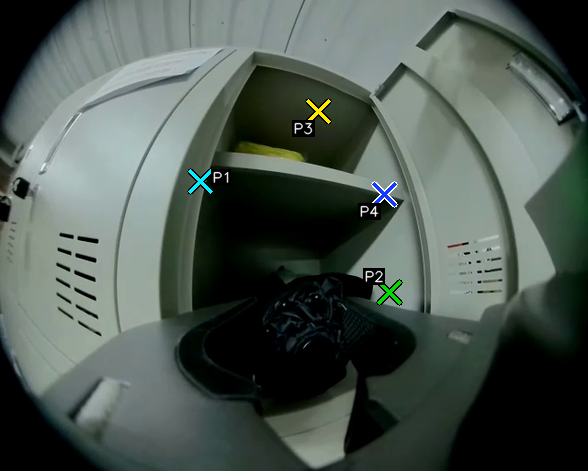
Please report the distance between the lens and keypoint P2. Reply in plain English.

In this image, the depth of keypoint P2 is roughly 217 millimetres.

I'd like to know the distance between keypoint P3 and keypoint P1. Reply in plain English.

The direct distance between keypoint P3 and keypoint P1 works out to 301 millimetres.

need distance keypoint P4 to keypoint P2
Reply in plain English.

Measured in 3D, the distance from keypoint P4 to keypoint P2 is 175 millimetres.

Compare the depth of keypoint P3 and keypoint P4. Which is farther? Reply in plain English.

Out of keypoint P3 and keypoint P4, the one further from the camera is keypoint P3.

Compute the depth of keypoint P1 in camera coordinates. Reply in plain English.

The distance between the lens and keypoint P1 is 78 millimetres.

